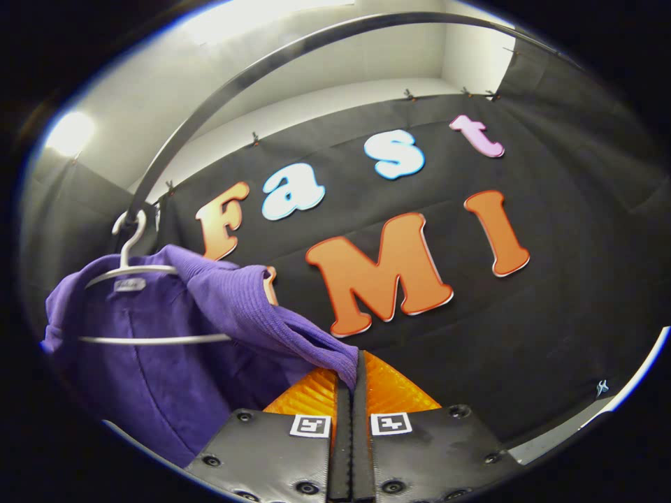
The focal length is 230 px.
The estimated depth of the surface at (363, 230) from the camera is 667 mm.
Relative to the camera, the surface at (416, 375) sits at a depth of 519 mm.
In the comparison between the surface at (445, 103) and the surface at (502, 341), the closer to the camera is the surface at (502, 341).
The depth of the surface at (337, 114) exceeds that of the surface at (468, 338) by 374 mm.
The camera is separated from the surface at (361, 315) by 603 mm.
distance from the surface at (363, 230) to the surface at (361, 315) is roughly 282 mm
